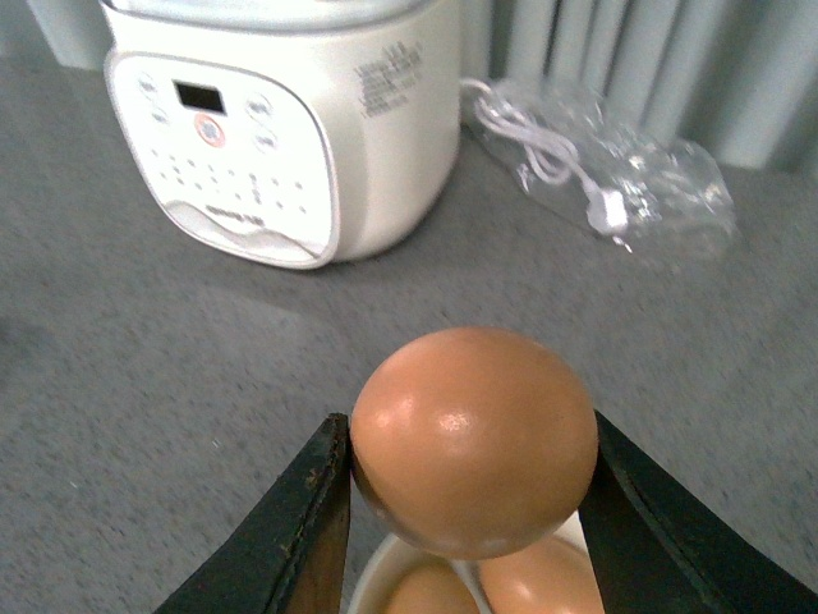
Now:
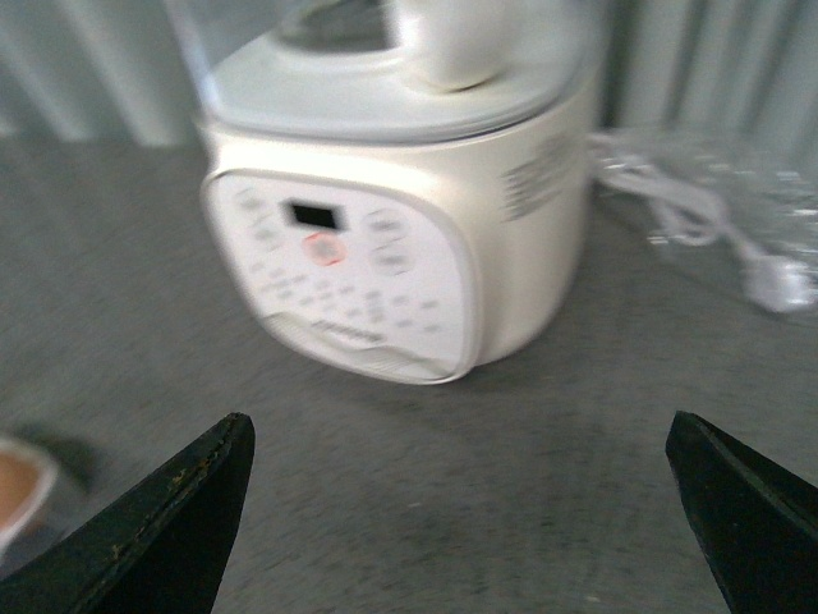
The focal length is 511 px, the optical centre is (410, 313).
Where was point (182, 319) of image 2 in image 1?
[88, 218]
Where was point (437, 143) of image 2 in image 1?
[299, 35]
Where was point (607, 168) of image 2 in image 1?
[492, 115]
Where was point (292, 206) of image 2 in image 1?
[180, 88]
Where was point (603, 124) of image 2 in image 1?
[488, 76]
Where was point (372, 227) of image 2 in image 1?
[247, 109]
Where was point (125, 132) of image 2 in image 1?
[41, 47]
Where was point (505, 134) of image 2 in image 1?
[355, 34]
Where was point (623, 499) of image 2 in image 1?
hidden
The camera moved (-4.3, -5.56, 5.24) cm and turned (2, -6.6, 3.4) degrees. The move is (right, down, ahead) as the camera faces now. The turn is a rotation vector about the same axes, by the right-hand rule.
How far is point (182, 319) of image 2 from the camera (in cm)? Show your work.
Match in image 1: (88, 218)
Lens distortion: small
Without the rotation = (88, 218) rotated by (-2, 6.6, -3.4) degrees = (162, 258)
Disparity in y = 258 - 319 = -61 px
Pixels from centre = 258 - 313 = -55 px
Depth = (focal length * move down - pixels from centre * move ahead) / disparity = (511 * (-5.56) - (-55) * 5.24) / (-61) = (-2841.16 - (-288.2)) / (-61) = -2552.96 / (-61) = 41.9 cm
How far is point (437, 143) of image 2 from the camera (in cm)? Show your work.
Match in image 1: (299, 35)
Lens distortion: small
Without the rotation = (299, 35) rotated by (-2, 6.6, -3.4) degrees = (346, 68)
Disparity in x = 346 - 437 = -91 px
Pixels from centre = 346 - 410 = -64 px
Depth = (focal length * move right - pixels from centre * move ahead) / disparity = (511 * (-4.3) - (-64) * 5.24) / (-91) = (-2197.3 - (-335.36)) / (-91) = -1861.94 / (-91) = 20.5 cm
